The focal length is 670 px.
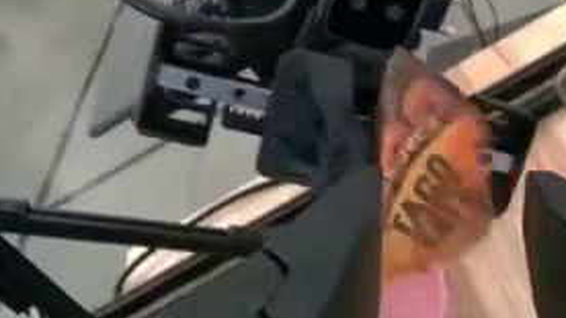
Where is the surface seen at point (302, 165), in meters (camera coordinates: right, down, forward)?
(0.009, 0.002, 0.284)

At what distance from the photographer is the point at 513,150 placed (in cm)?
31.7

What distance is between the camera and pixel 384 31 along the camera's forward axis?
319mm

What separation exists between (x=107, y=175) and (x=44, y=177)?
509mm

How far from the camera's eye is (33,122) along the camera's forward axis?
14.091ft

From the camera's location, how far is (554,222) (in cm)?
8.3

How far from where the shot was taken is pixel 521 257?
0.55m

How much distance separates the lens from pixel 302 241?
79mm

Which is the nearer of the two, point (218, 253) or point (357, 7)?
point (357, 7)

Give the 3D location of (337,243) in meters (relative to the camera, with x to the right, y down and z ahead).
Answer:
(0.007, 0.010, 0.078)

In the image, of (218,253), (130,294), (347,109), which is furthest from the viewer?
(130,294)

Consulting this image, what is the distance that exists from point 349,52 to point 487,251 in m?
0.33

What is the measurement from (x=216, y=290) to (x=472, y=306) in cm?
52.1

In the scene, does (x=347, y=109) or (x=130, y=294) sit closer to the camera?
(x=347, y=109)

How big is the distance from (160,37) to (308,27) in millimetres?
69

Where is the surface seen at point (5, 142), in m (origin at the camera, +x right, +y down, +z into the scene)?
(-1.615, -0.115, 4.270)

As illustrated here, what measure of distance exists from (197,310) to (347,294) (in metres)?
0.02

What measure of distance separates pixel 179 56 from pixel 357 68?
81 mm

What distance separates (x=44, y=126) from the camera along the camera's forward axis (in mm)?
4133

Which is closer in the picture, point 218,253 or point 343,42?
point 343,42

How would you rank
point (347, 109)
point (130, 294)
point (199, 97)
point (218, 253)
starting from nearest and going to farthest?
point (347, 109) < point (199, 97) < point (218, 253) < point (130, 294)

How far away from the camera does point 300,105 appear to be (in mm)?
285

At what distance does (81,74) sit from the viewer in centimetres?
447.6
